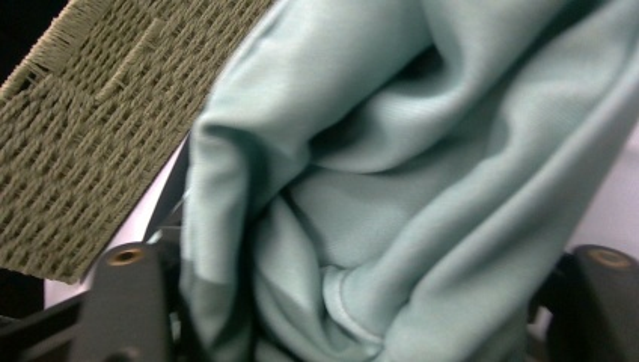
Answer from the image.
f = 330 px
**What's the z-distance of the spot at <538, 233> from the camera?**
Maybe 2.3 in.

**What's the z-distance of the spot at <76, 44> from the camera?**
Maybe 9.4 in.

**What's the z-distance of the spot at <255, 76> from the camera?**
Maybe 2.5 in.

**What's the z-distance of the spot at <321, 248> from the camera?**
Maybe 3.0 in.

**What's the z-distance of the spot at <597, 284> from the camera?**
Maybe 2.5 in.

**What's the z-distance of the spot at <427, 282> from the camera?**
Maybe 2.5 in.

